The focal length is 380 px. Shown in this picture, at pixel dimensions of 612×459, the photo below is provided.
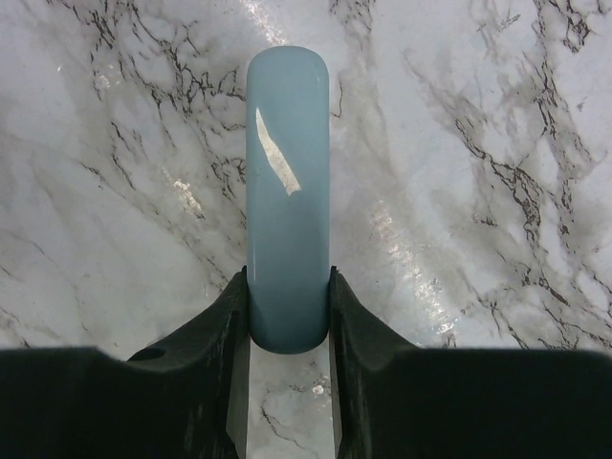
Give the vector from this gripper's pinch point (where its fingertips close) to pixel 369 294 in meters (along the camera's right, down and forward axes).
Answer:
(0.035, 0.010, 0.028)

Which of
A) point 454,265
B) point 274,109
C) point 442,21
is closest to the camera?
point 274,109

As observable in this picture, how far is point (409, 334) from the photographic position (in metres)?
0.181

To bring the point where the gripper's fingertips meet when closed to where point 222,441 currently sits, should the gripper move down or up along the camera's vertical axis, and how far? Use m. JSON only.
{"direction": "down", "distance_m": 0.022}

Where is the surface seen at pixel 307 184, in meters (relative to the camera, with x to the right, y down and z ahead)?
(0.000, -0.015, 0.121)

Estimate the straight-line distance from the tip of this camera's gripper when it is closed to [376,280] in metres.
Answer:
0.046

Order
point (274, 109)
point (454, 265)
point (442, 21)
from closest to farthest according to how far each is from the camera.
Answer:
point (274, 109) < point (442, 21) < point (454, 265)

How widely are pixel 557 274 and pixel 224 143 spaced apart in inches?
6.54

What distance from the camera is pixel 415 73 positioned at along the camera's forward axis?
0.519 feet

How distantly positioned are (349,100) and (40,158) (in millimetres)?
137

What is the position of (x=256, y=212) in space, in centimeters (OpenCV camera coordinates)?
(-1.7, -0.6, 12.1)

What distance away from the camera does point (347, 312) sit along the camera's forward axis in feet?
0.328

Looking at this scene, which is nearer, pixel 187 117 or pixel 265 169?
pixel 265 169

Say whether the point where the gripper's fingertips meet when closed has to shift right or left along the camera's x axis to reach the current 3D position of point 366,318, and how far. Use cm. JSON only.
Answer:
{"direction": "right", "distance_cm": 2.1}

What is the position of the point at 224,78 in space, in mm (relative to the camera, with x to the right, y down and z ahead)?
(-36, -64, 158)

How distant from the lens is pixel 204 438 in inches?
2.62

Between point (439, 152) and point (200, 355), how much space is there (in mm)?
135

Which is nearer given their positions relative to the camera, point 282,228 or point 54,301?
point 282,228

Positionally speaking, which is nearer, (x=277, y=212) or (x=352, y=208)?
(x=277, y=212)

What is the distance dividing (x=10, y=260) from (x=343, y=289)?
0.157 meters

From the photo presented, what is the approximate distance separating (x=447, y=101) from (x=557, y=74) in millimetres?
49

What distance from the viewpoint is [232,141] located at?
16.3 centimetres

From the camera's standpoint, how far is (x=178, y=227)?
0.170 m

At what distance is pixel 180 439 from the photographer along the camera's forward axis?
58 millimetres

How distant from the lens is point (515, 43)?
0.512ft

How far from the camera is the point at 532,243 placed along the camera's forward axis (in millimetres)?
173

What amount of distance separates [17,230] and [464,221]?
0.204m
